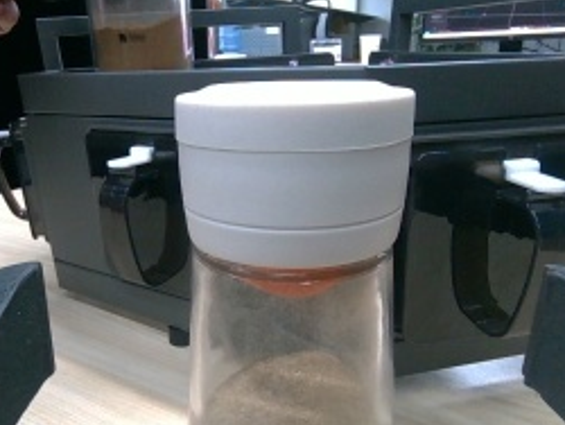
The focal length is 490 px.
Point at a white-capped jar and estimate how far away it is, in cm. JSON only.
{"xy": [292, 148], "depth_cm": 10.1}
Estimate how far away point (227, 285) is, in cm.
11.9
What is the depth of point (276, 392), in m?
0.123
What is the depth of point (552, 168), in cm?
17.7
